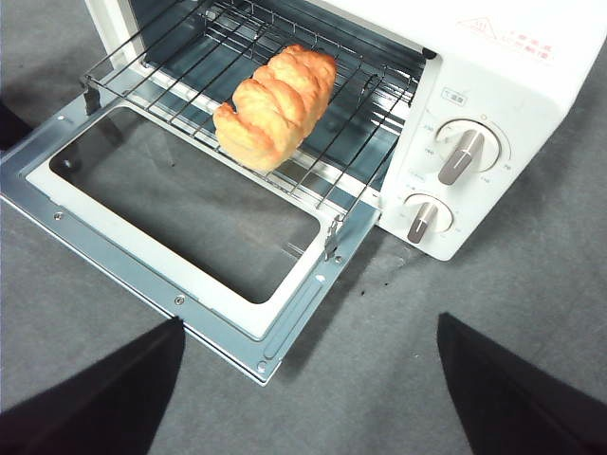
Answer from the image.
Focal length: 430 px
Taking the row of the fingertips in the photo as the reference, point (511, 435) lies below it.
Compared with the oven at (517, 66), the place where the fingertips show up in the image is lower.
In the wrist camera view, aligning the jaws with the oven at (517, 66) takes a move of 4 inches right and 3 inches up.
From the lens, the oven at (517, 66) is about 8 inches away.
